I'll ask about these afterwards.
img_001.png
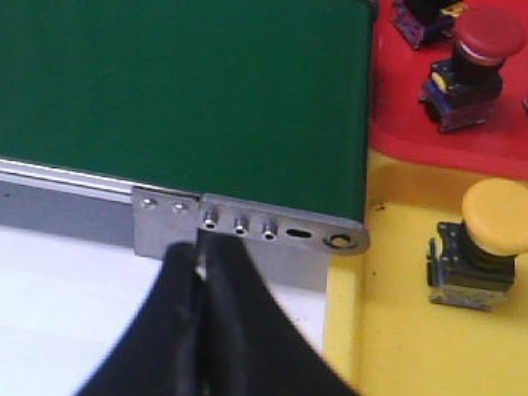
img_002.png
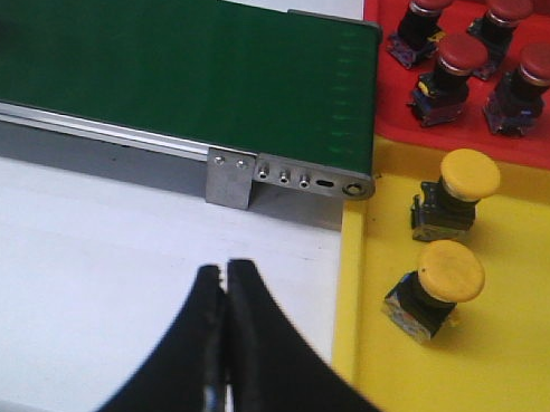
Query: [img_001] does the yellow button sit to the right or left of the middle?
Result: Right.
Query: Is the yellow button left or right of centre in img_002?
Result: Right.
